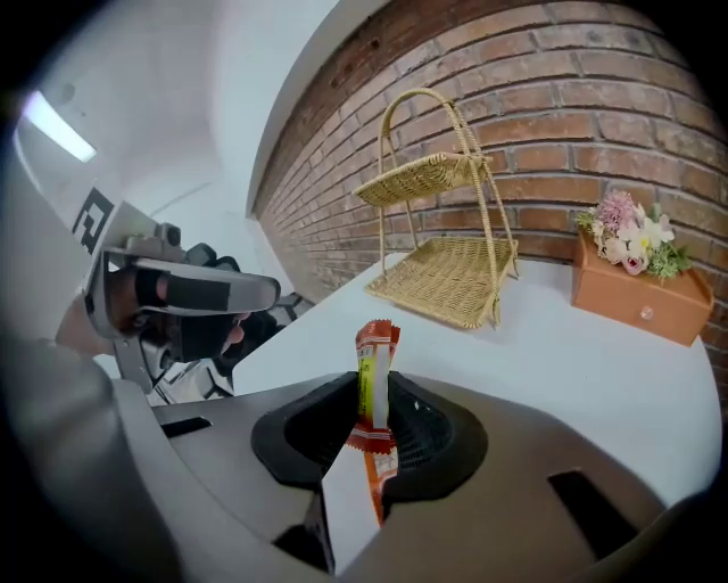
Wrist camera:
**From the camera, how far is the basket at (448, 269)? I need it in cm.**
35cm.

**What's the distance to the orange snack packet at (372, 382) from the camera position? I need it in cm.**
10cm from the camera.

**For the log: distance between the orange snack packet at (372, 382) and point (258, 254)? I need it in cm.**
That's roughly 274cm.

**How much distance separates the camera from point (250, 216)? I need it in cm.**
Looks like 202cm.

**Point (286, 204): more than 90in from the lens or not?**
No.

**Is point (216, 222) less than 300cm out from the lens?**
Yes.

